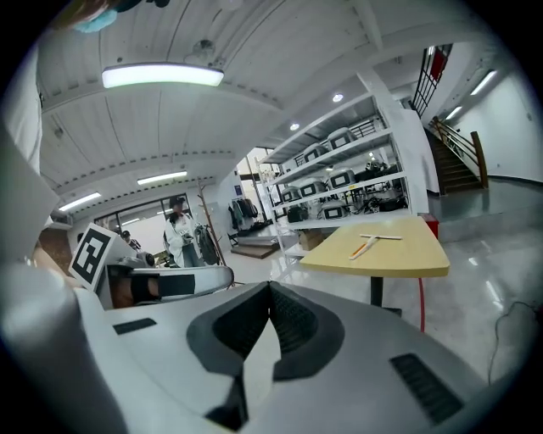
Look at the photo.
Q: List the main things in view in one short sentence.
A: In view are a yellow-topped table with thin pen-like items on it, white shelves with grey and black items, a staircase, ceiling lights, a person, hanging clothes and a black-and-white square marker.
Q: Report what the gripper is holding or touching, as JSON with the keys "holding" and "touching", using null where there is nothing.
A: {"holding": null, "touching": null}
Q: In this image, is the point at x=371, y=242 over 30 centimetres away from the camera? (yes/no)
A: Yes
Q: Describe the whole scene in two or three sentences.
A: A wide fisheye view shows a bright indoor space with a white ceiling, long lights and a shiny grey floor. A small yellow-topped table stands in front of white shelves filled with grey and black items, and a staircase rises on the right. In the background on the left, a person in light clothing stands near some windows.
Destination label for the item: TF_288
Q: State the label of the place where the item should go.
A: The item should go to TF_288.
